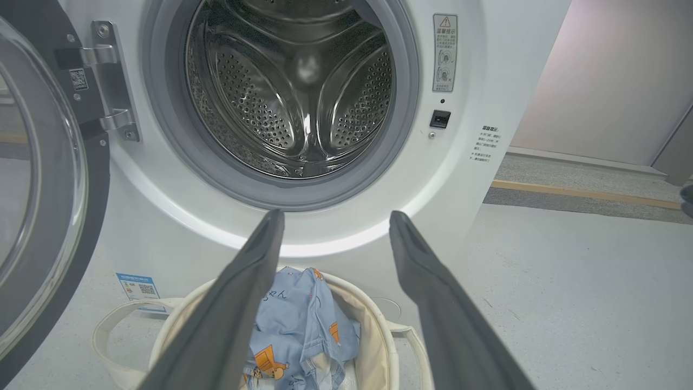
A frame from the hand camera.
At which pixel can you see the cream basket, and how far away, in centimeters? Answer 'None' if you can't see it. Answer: (379, 347), 37.4 cm
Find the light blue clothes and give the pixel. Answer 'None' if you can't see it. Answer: (303, 325)
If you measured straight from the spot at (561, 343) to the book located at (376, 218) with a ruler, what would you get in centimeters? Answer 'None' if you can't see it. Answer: None
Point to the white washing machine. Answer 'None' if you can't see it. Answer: (465, 179)
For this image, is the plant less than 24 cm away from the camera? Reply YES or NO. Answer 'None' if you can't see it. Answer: None
